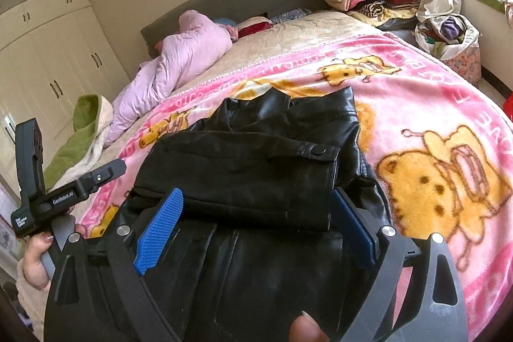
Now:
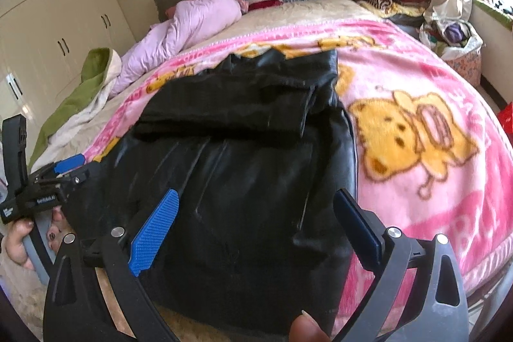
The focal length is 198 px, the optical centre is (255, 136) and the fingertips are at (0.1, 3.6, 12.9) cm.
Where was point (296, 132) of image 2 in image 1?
[324, 228]
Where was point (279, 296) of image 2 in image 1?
out of view
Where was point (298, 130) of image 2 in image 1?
[325, 225]
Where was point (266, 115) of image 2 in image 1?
[283, 203]
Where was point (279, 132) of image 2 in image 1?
[301, 227]
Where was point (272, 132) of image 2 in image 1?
[292, 226]
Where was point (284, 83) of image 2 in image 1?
[299, 151]
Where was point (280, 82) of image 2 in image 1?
[293, 150]
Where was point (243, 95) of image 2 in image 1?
[247, 165]
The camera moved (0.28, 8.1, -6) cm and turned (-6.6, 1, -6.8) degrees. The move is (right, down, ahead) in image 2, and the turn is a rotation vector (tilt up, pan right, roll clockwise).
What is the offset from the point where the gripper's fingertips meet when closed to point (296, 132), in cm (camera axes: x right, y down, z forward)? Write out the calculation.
In image 1: (324, 228)
Lens distortion: too large to triangulate
Depth ≈ 24.6 cm
Right of the camera = (x - centre x) * depth / focal length = (296 - 255) * 24.6 / 198 = 5.1 cm
Down from the camera = (y - centre y) * depth / focal length = (132 - 136) * 24.6 / 198 = -0.5 cm
Offset = (right, down, depth) - fingertips = (5.1, -0.5, 24.6) - (0.1, 3.6, 12.9) = (5.0, -4.1, 11.7) cm
Is that point where the fingertips would close? no
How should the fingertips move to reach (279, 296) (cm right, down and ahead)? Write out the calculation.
In image 1: out of view, so can't triangulate
Depth ≈ 13.2 cm
Right of the camera ≈ 2.1 cm
Down from the camera ≈ 14.2 cm
Offset = (right, down, depth) - fingertips = (2.1, 14.2, 13.2) - (0.1, 3.6, 12.9) = (2.0, 10.6, 0.3) cm
Is that point where the fingertips would close? no
